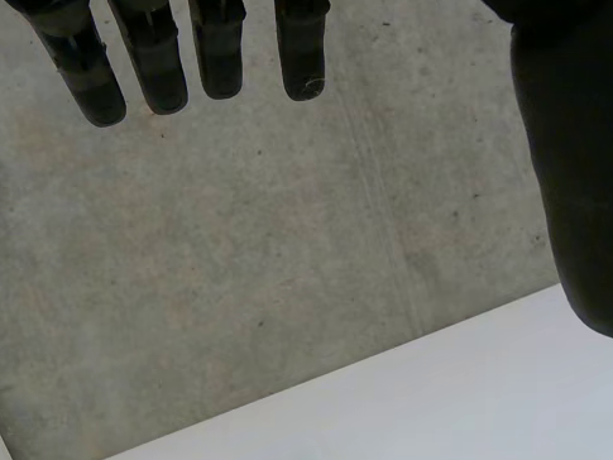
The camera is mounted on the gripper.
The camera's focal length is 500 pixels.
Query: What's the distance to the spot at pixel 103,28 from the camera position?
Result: 61 centimetres
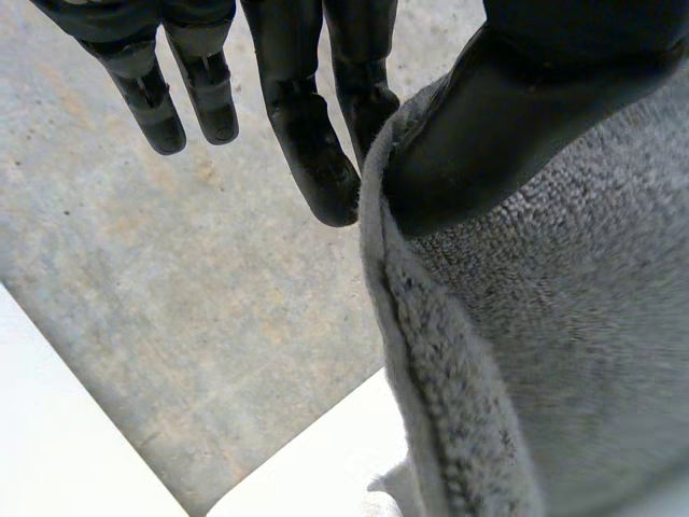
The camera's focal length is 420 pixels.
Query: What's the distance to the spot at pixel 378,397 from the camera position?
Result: 60 centimetres
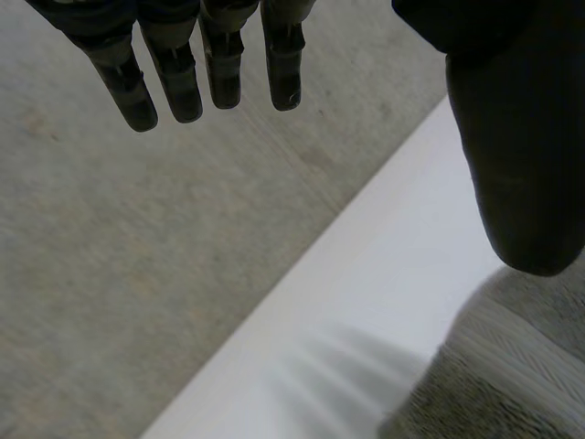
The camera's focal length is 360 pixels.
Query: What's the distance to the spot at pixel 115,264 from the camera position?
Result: 51 centimetres
